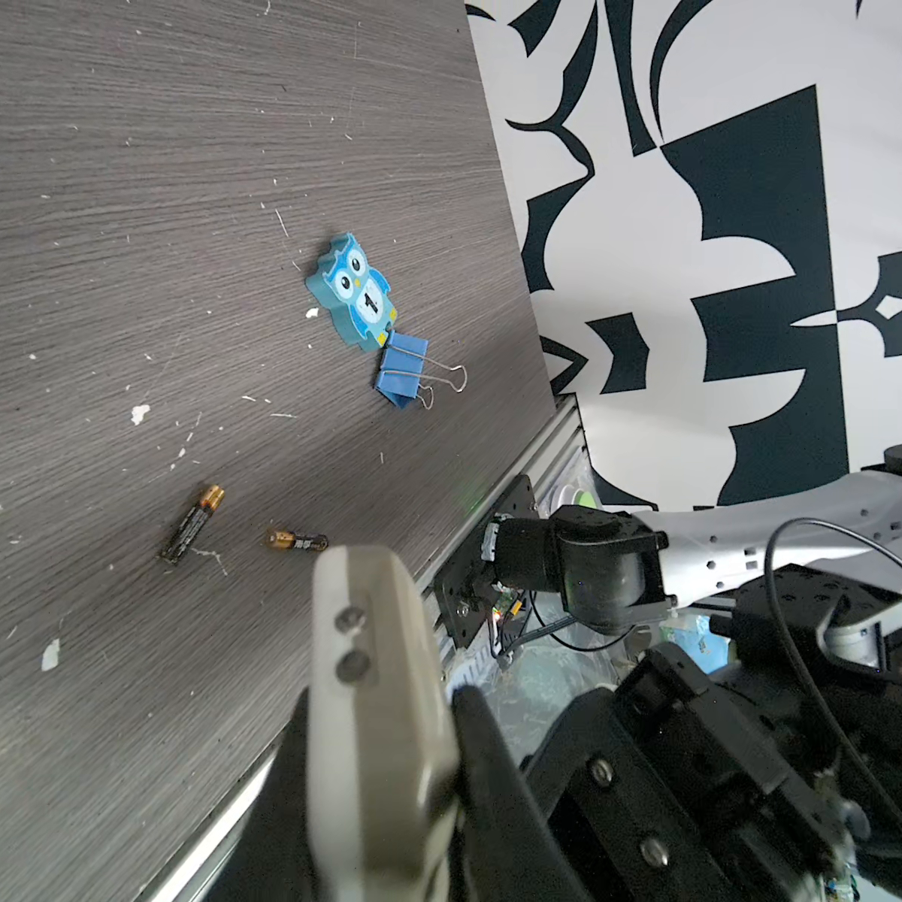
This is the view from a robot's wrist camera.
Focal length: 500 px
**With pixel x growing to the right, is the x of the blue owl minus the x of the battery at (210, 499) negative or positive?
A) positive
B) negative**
A) positive

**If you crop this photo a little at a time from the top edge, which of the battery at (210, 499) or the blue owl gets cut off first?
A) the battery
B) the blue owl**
B) the blue owl

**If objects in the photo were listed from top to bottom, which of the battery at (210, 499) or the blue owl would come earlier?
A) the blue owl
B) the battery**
A) the blue owl

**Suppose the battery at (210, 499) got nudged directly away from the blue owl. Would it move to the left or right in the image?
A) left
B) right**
A) left

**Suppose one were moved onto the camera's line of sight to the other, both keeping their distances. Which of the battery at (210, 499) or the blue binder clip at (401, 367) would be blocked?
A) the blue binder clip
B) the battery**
A) the blue binder clip

